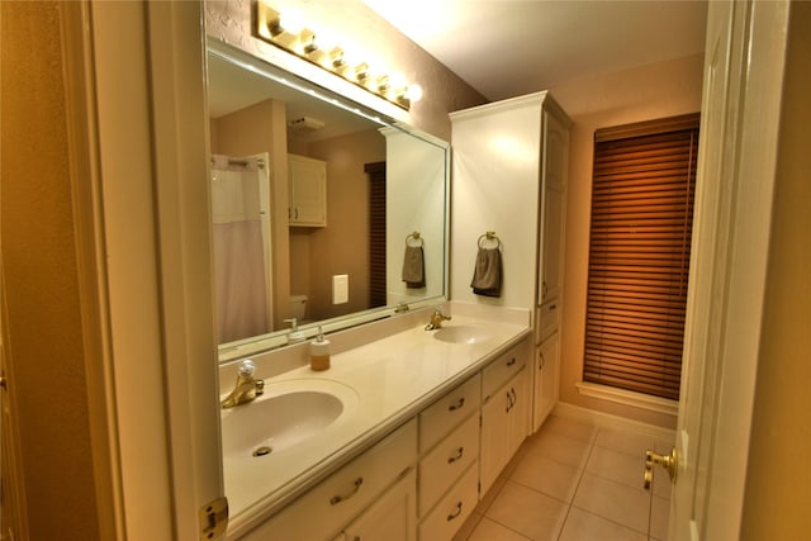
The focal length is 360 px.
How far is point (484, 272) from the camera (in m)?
2.137
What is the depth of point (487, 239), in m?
2.143
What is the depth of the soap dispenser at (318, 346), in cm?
136.8
